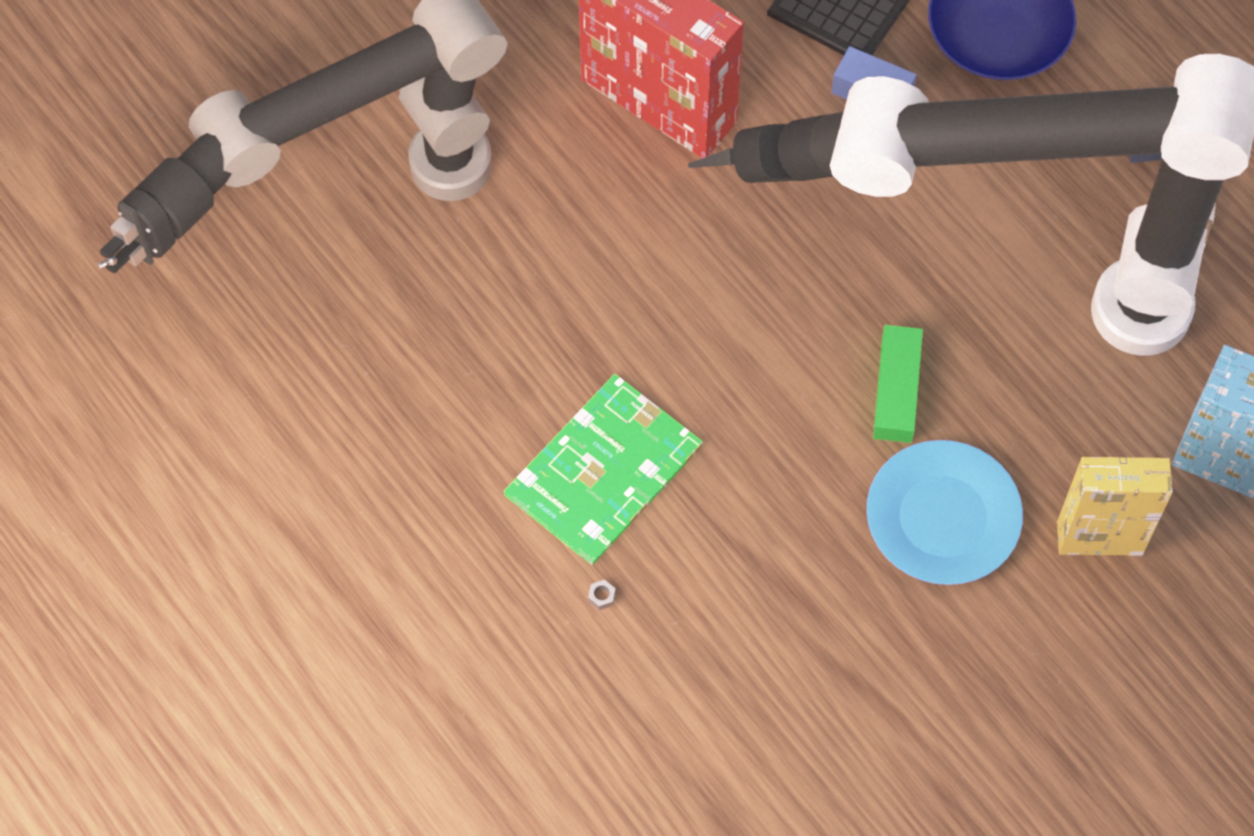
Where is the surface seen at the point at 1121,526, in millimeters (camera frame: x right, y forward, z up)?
(506, 2753, -111)

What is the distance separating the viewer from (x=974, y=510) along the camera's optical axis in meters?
2.845

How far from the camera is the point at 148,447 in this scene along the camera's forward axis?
113.39 inches

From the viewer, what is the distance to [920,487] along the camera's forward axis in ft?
9.369

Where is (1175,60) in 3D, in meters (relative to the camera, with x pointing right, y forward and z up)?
(0.627, 3.077, 0.410)

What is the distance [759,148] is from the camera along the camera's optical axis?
275.2cm

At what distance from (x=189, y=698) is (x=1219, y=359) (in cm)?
110.8

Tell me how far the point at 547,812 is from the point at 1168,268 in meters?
0.849

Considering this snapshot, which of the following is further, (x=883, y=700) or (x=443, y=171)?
(x=443, y=171)

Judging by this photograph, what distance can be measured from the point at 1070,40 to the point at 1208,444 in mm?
528

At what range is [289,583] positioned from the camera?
9.239 ft

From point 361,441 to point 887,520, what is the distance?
56.8cm

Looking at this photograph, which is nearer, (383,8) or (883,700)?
(883,700)

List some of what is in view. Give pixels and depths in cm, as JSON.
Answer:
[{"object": "nut", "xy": [598, 587], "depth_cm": 280.4}, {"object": "box", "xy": [666, 65], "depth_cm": 290.3}]

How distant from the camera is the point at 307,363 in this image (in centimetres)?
292.1

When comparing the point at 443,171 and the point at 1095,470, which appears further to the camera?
the point at 443,171

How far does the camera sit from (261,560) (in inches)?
111.30

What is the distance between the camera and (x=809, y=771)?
2731 millimetres
